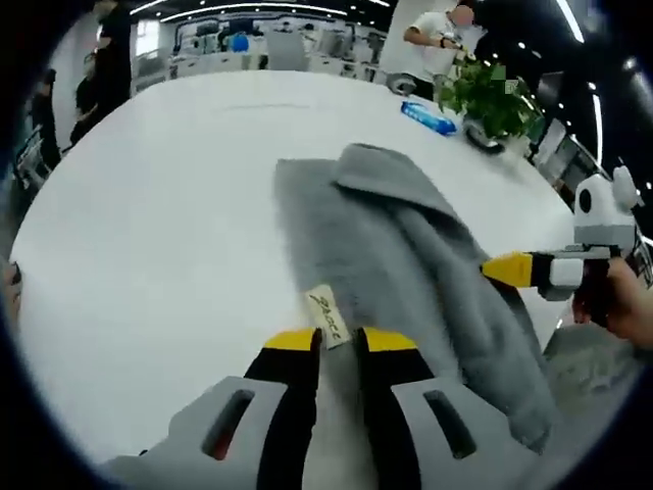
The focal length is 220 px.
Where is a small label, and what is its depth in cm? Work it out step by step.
Location: (320, 300)
Edge pixels: (315, 321), (339, 311)
Apparent span = sqrt((339 - 315)**2 + (321 - 311)**2) = 26 px
Actual span ~ 1.5 cm
Depth = focal length * actual span / apparent span = 220 * 1.5 / 26 = 12.7 cm
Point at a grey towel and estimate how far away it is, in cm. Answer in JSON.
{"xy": [374, 234], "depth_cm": 16.2}
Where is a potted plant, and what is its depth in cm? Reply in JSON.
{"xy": [495, 104], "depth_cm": 41.6}
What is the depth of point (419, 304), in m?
0.130
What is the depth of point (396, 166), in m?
0.195
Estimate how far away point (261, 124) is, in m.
0.293
